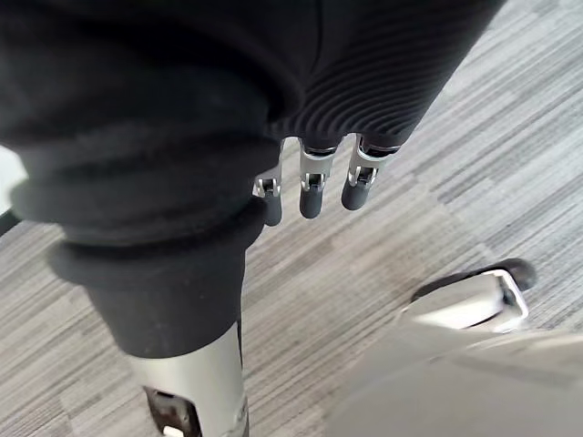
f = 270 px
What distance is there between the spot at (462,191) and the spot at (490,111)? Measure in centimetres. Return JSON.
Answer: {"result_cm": 16.9}
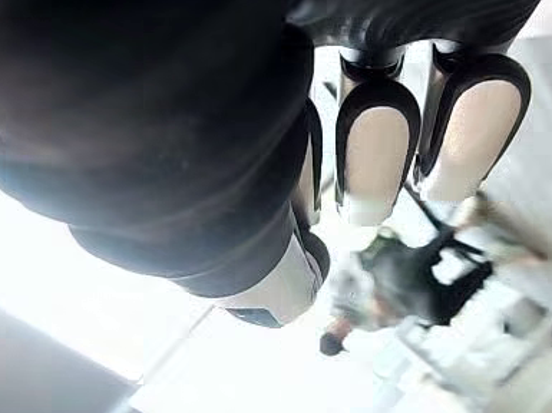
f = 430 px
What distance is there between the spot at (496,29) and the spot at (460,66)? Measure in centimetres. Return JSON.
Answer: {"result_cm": 0.9}
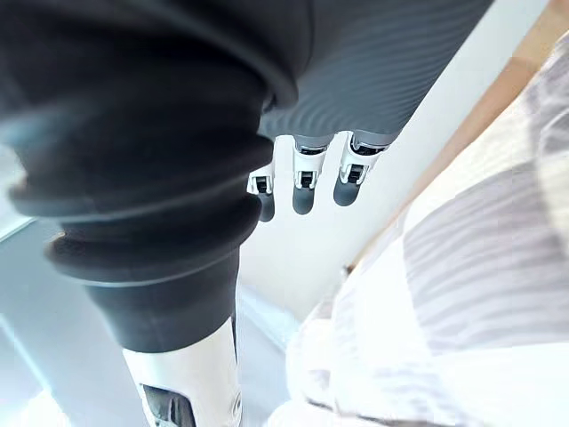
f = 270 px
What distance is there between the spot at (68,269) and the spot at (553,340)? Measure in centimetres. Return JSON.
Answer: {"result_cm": 14.2}
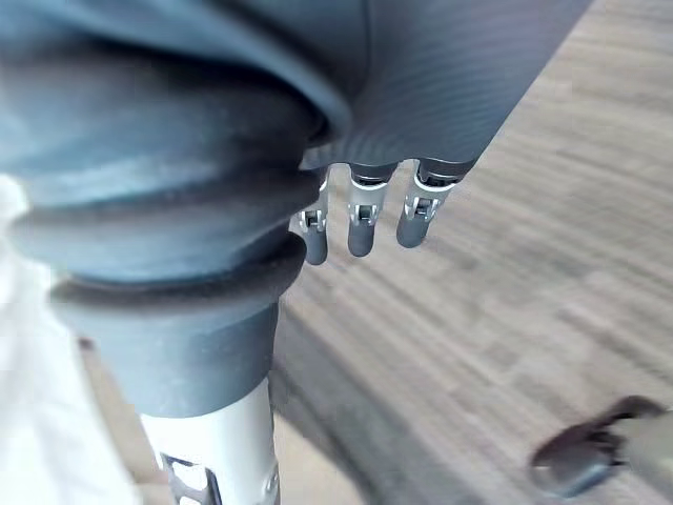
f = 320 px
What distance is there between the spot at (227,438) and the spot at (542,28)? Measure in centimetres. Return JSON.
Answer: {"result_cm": 11.1}
